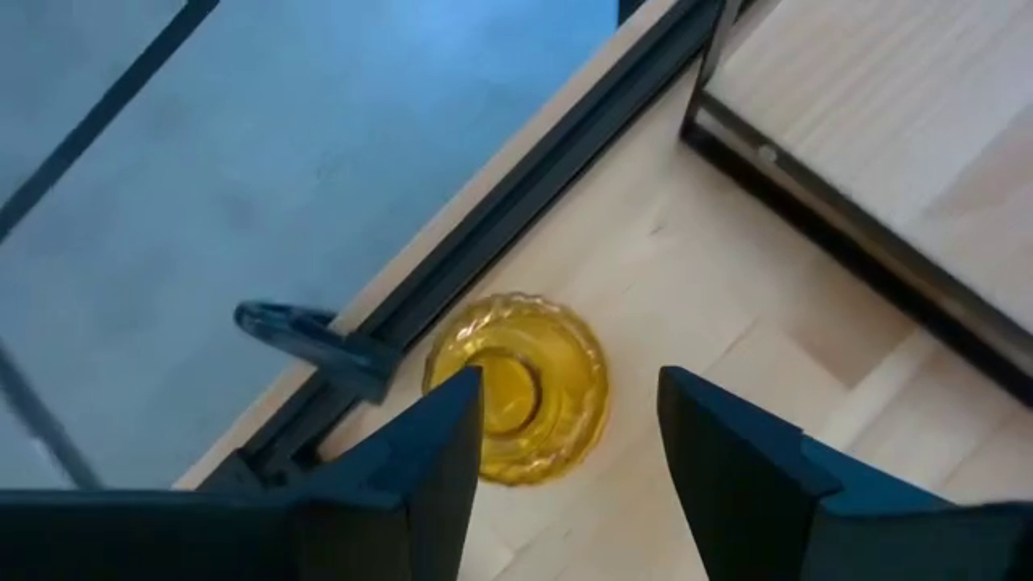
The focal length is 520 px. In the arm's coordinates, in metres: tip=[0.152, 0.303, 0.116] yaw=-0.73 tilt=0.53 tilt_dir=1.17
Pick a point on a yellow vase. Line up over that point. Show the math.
Yellow vase: at (518, 336)
Where the gripper would land: (584, 384)
Gap right in the picture ≈ -0.017 m
Gap up in the picture ≈ 0.013 m
Picture right, in the arm's axes = (cos(yaw), sin(yaw)) = (cos(-0.73), sin(-0.73)) = (0.745, -0.667)
Picture up, in the arm's axes = (-sin(yaw), cos(yaw)) = (0.667, 0.745)
Move = gap right × picture right + gap up × picture up = -0.017 × (0.745, -0.667) + 0.013 × (0.667, 0.745) = (-0.004, 0.021) m
Target = tip + move = (0.152, 0.303) + (-0.004, 0.021) = (0.148, 0.324) m
Distance to move = √((-0.004)² + 0.021²) = 0.021 m
Lined up already (within 0.02 m)? 0.021 ≥ 0.02, so no
